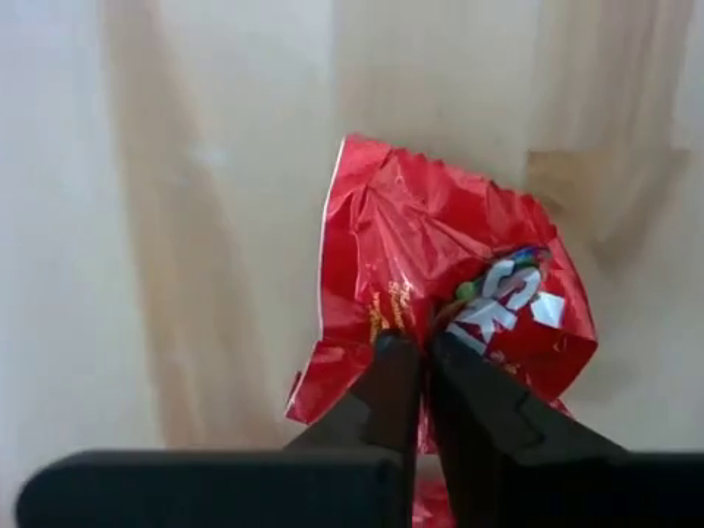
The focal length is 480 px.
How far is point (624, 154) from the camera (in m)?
0.109
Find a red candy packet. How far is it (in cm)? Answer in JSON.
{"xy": [433, 235], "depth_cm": 9.7}
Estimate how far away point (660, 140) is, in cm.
10.9
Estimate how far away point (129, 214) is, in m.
0.104
